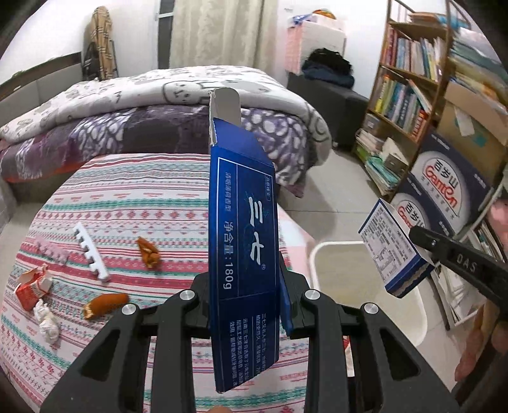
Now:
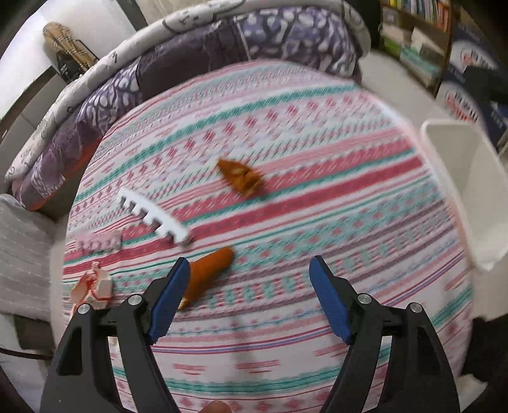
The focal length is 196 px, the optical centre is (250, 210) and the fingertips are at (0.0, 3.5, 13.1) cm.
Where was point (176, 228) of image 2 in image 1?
[102, 269]
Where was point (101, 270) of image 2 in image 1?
[47, 271]
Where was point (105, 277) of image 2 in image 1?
[48, 278]
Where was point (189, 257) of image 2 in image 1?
[103, 290]
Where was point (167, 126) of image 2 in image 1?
[124, 190]
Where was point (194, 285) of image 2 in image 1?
[100, 307]
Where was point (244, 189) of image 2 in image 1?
[147, 263]
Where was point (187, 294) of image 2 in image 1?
[95, 311]
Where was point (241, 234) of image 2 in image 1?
[136, 290]
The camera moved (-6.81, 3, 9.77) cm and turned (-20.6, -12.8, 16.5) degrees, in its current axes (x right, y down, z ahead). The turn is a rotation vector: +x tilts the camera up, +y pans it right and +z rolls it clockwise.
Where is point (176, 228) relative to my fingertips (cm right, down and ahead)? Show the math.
Match in image 1: (102, 269)
Lens distortion: too large to triangulate
Estimated depth ≈ 19.0 cm
Right of the camera ≈ -7.5 cm
Down from the camera ≈ 1.9 cm
Offset = (right, down, depth) - fingertips = (-7.5, 1.9, 19.0) - (0.0, 3.5, 13.1) = (-7.5, -1.6, 5.9) cm
Between the fingers? no
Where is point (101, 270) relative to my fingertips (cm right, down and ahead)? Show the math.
Match in image 1: (47, 271)
Lens distortion: too large to triangulate
Estimated depth ≈ 18.7 cm
Right of the camera ≈ -19.1 cm
Down from the camera ≈ 7.7 cm
Offset = (right, down, depth) - fingertips = (-19.1, 7.7, 18.7) - (0.0, 3.5, 13.1) = (-19.1, 4.2, 5.6) cm
Between the fingers? no
